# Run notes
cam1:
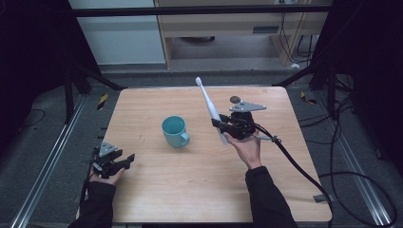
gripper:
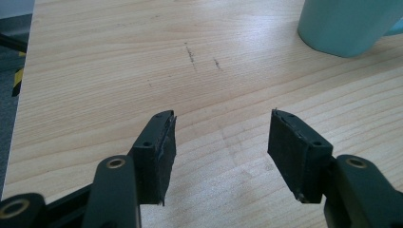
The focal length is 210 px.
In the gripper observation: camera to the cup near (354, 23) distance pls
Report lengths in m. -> 0.174 m from the camera.
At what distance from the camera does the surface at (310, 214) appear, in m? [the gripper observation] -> About 0.127 m.
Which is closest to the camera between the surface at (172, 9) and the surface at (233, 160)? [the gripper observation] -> Looks like the surface at (233, 160).
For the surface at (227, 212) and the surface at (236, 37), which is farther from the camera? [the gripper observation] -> Looks like the surface at (236, 37).
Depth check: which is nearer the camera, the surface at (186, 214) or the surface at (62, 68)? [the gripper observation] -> The surface at (186, 214) is closer.
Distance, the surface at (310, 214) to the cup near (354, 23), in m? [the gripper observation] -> 0.161 m
